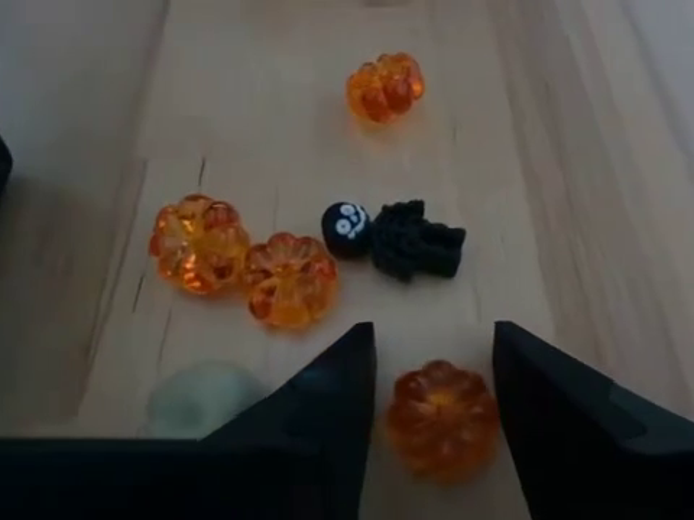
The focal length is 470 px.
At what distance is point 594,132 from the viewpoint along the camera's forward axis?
135mm

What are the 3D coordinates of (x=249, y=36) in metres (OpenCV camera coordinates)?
(-0.032, -0.075, 0.161)

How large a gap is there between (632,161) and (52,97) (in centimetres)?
17.6

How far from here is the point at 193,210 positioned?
0.114 m

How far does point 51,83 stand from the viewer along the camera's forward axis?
155 millimetres

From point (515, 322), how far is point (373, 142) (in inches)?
2.56

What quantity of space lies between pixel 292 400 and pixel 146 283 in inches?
2.68

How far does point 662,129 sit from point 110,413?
167mm

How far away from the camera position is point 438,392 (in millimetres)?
95

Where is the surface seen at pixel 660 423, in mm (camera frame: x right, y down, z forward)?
(41, 22, 58)

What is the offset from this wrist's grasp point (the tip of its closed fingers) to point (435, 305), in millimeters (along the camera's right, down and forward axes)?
(2, -8, 6)

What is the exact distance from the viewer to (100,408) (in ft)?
0.354

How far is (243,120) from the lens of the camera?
0.144 m

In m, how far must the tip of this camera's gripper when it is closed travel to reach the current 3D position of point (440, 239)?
0.025

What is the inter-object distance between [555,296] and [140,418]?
0.100m

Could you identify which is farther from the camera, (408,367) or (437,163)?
(437,163)

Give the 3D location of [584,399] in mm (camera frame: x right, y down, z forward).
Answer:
(35, 21, 66)

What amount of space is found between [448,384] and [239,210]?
0.235 feet

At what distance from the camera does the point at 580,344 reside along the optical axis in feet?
0.351

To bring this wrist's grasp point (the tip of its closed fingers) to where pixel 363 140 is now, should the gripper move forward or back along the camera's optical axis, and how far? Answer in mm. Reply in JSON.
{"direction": "forward", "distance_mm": 30}

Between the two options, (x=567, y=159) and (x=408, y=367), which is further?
(x=567, y=159)

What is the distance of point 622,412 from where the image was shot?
0.204ft

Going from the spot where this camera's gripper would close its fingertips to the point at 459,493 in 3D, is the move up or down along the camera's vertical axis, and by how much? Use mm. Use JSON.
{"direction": "down", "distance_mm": 29}

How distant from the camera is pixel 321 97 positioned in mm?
147

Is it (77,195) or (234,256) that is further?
(77,195)
